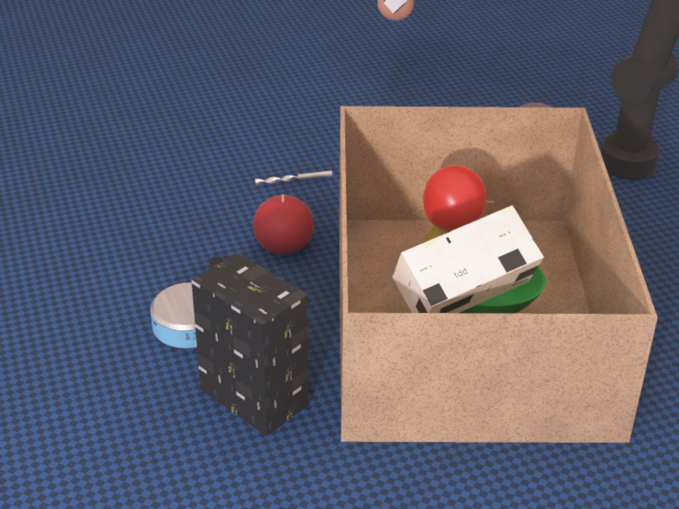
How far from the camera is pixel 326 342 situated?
1339mm

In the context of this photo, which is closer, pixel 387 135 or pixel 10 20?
pixel 387 135

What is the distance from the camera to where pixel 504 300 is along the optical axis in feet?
4.34

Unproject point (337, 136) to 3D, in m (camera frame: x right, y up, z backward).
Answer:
(-0.004, 0.173, -1.703)

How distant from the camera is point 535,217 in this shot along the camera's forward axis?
1.53 m

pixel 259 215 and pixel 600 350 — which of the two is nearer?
pixel 600 350

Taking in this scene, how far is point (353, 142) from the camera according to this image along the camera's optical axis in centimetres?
145.8

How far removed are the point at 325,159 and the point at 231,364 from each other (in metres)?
0.52

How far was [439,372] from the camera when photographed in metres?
1.16

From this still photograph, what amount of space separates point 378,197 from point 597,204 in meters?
0.29

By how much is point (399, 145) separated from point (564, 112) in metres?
0.20

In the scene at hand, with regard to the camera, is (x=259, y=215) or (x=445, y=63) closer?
(x=259, y=215)

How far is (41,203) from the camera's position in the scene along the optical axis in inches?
61.32

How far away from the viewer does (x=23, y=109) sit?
1.75 m

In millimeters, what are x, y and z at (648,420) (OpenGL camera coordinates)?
(329, -177, -1245)

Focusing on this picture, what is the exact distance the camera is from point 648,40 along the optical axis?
150.6 cm

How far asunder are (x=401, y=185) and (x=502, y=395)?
1.325 ft
